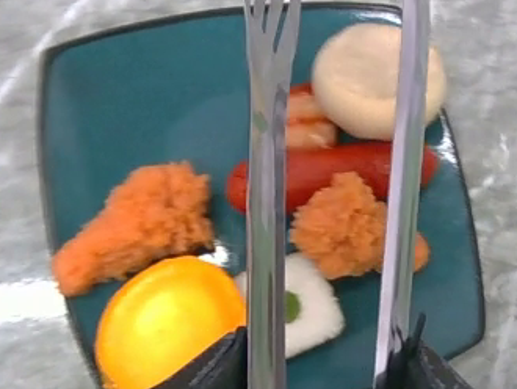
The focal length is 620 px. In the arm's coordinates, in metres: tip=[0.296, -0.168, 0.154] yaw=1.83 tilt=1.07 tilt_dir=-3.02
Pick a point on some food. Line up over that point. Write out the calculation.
Food: at (184, 303)
Spot straight below the gripper: (264, 363)
Gap right in the image ≈ -0.037 m
Gap up in the image ≈ 0.021 m
Image right, in the arm's axes = (cos(yaw), sin(yaw)) = (cos(1.83), sin(1.83)) = (-0.256, 0.967)
Image up, in the arm's axes = (-sin(yaw), cos(yaw)) = (-0.967, -0.256)
Move = gap right × image right + gap up × image up = -0.037 × (-0.256, 0.967) + 0.021 × (-0.967, -0.256) = (-0.011, -0.041) m
Target = tip + move = (0.296, -0.168) + (-0.011, -0.041) = (0.285, -0.209) m
Distance to move = √((-0.011)² + (-0.041)²) = 0.042 m
Lined up before moving (within 0.02 m)? 0.042 ≥ 0.02, so no
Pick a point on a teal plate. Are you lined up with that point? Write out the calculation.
Teal plate: at (152, 91)
Spot straight below the gripper: (264, 363)
Gap right in the image ≈ -0.057 m
Gap up in the image ≈ 0.117 m
Image right, in the arm's axes = (cos(yaw), sin(yaw)) = (cos(1.83), sin(1.83)) = (-0.256, 0.967)
Image up, in the arm's axes = (-sin(yaw), cos(yaw)) = (-0.967, -0.256)
Move = gap right × image right + gap up × image up = -0.057 × (-0.256, 0.967) + 0.117 × (-0.967, -0.256) = (-0.099, -0.085) m
Target = tip + move = (0.296, -0.168) + (-0.099, -0.085) = (0.197, -0.253) m
Distance to move = √((-0.099)² + (-0.085)²) = 0.130 m
Lined up (within 0.02 m)? 0.130 ≥ 0.02, so no
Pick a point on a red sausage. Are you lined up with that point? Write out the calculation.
Red sausage: at (309, 168)
Spot straight below the gripper: (264, 363)
Gap right in the image ≈ 0.011 m
Gap up in the image ≈ 0.080 m
Image right, in the arm's axes = (cos(yaw), sin(yaw)) = (cos(1.83), sin(1.83)) = (-0.256, 0.967)
Image up, in the arm's axes = (-sin(yaw), cos(yaw)) = (-0.967, -0.256)
Move = gap right × image right + gap up × image up = 0.011 × (-0.256, 0.967) + 0.080 × (-0.967, -0.256) = (-0.080, -0.010) m
Target = tip + move = (0.296, -0.168) + (-0.080, -0.010) = (0.216, -0.178) m
Distance to move = √((-0.080)² + (-0.010)²) = 0.081 m
Lined up (within 0.02 m)? 0.081 ≥ 0.02, so no
